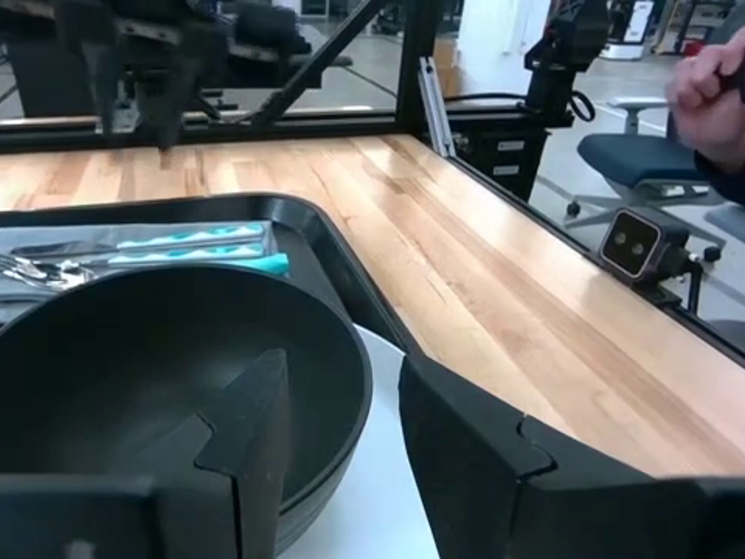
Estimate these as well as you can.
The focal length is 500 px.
Along the camera's viewing axis, the grey napkin at x=0, y=289 is 34.4 centimetres out.
Straight-line range from the fingertips to the bowl at x=157, y=373: 17.9 centimetres.
In the photo, the grey napkin at x=0, y=289 is found to the left of the gripper.
